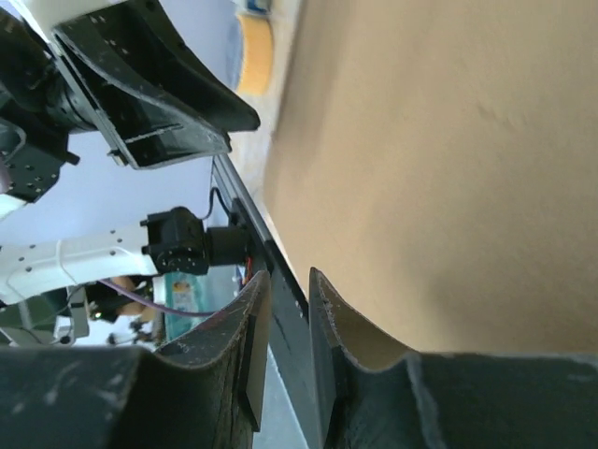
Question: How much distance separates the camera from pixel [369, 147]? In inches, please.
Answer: About 7.3 inches.

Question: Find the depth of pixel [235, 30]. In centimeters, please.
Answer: About 47.6 centimeters from the camera.

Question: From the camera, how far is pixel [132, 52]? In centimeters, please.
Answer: It's 25.1 centimeters away.

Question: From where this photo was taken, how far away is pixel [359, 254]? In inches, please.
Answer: Its depth is about 7.8 inches.

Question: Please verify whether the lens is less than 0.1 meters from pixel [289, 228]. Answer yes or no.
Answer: No.

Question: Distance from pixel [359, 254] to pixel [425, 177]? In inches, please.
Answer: approx 2.5 inches

